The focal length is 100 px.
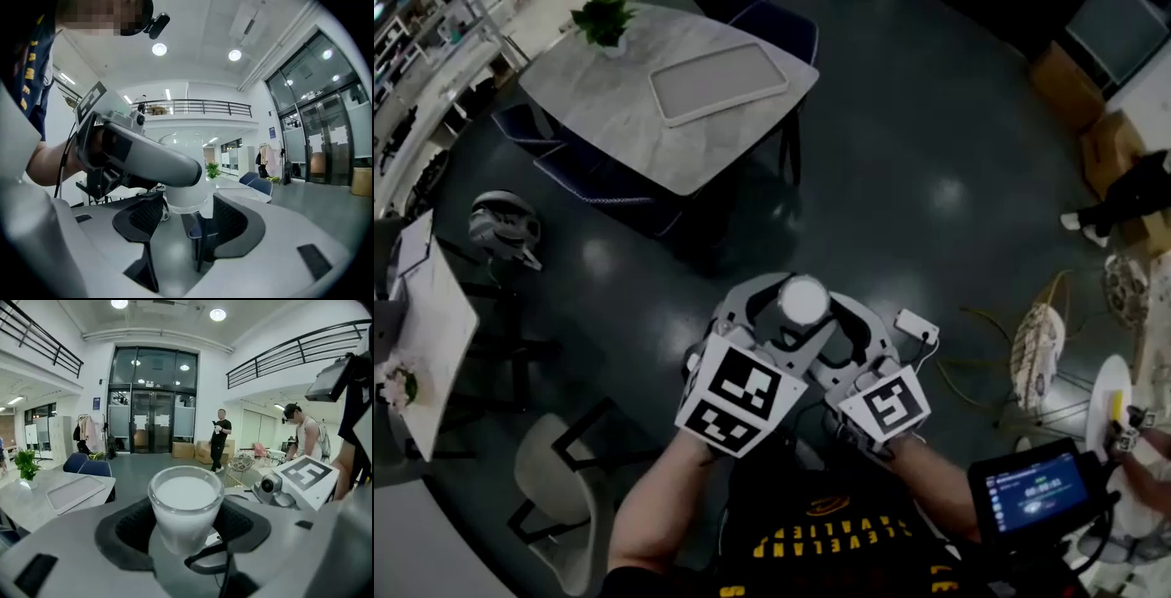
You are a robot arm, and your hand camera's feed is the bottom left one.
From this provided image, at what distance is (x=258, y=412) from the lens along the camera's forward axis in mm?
4767

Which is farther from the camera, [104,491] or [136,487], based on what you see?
[136,487]

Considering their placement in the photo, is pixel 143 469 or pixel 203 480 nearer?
pixel 203 480

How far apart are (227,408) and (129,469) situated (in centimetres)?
447.8

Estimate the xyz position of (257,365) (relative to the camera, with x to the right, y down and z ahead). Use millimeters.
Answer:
(2335, -2670, 2370)

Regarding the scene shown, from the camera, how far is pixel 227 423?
250.3cm

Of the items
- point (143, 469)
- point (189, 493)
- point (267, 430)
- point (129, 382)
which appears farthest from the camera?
point (267, 430)

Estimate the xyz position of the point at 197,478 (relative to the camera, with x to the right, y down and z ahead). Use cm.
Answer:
(1.2, 3.0, 10.1)

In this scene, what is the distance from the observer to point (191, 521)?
2.90 inches

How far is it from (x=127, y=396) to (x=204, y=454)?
359.6 centimetres

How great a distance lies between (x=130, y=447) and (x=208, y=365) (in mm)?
4644

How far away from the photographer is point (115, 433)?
3480 millimetres

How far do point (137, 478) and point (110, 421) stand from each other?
2.692 meters

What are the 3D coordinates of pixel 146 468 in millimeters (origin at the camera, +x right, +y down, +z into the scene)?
(-1126, 564, 2784)

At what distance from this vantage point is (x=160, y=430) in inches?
157.94

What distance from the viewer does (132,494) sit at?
5.666 feet

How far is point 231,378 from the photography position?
3665mm

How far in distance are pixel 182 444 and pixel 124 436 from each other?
2.269 meters

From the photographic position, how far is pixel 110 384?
2958 mm

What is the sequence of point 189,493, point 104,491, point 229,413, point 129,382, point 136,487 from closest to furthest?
point 189,493
point 104,491
point 136,487
point 129,382
point 229,413

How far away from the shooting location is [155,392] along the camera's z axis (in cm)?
362.7

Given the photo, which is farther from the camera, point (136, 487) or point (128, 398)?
point (128, 398)

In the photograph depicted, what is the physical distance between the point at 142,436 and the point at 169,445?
3.893ft
